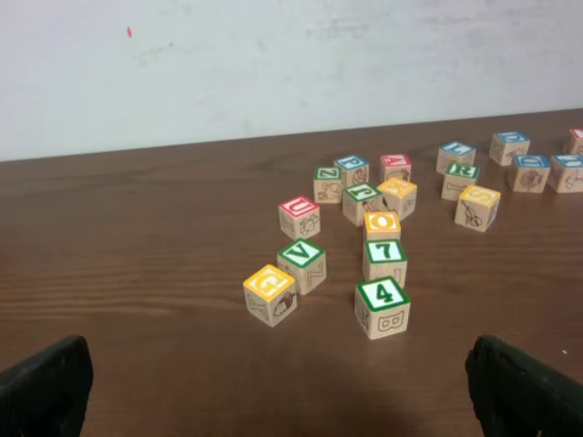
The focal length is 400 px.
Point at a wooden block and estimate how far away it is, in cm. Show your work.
Location: (269, 285)
Edge pixels: (251, 313), (289, 275)
Span in pixels = sqrt((289 - 251)^2 + (313 - 275)^2) = 54 px
Actual span: about 4.2 cm
Distance = focal length * actual span / span in pixels = 400 * 4.2 / 54 = 31.1 cm
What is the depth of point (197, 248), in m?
0.40
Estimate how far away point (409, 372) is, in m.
0.26
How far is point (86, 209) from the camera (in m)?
0.48
